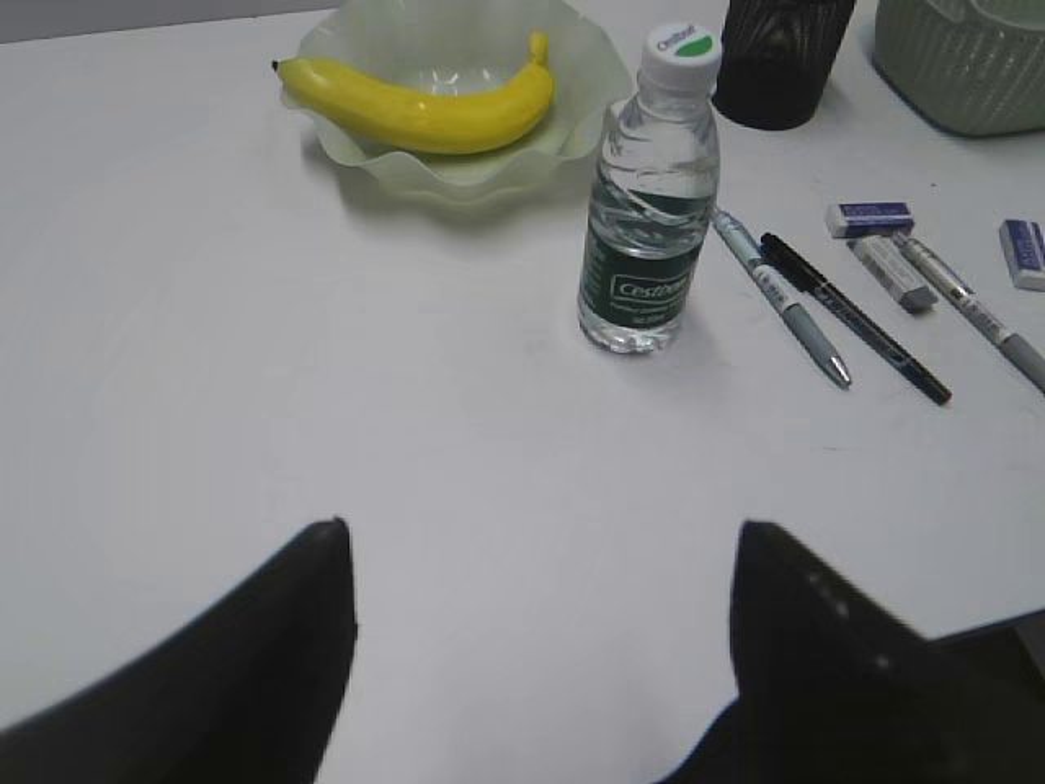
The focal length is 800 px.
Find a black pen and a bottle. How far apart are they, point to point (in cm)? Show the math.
Black pen: at (804, 276), depth: about 47.0 cm
Bottle: at (655, 188), depth: about 35.1 cm
Difference in the image plane: about 10.9 cm
Depth difference = 47.0 - 35.1 = 11.9 cm
Distance = sqrt(difference in the image plane^2 + depth difference^2) = sqrt(10.9^2 + 11.9^2) = 16.1 cm
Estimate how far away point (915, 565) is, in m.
0.371
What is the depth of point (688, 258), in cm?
38.7
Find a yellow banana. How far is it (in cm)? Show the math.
Position in the image: (409, 118)
Opposite edges: (318, 112), (554, 86)
Apparent span = sqrt((554 - 318)^2 + (112 - 86)^2) = 237 px
Real span: about 15.6 cm
Depth = focal length * real span / apparent span = 800 * 15.6 / 237 = 52.7 cm
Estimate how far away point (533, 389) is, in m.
0.425
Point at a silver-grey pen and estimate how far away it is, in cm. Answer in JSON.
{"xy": [730, 229], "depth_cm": 49.6}
